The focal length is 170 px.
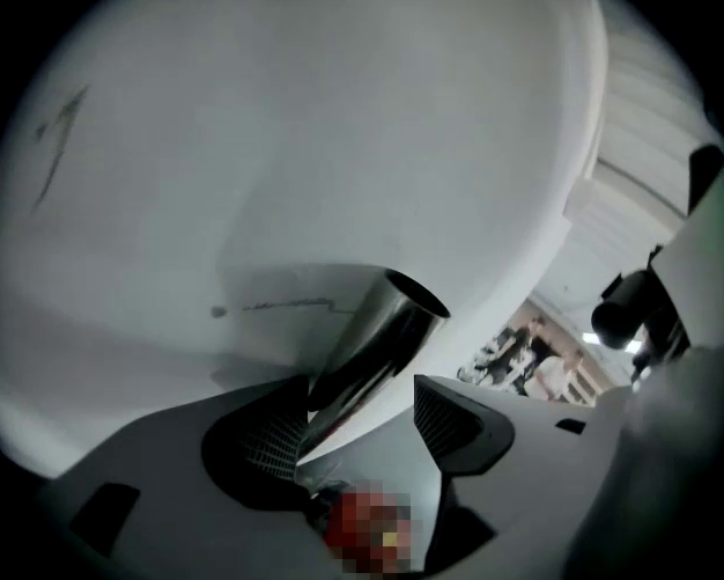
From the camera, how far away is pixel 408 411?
3.952 ft

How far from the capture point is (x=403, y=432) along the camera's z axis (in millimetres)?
1038

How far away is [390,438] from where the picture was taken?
964 millimetres

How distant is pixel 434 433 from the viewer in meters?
0.070

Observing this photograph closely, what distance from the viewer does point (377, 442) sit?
900mm

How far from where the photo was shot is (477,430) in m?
0.045

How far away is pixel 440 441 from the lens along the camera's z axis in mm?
64

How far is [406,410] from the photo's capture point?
1.198 metres
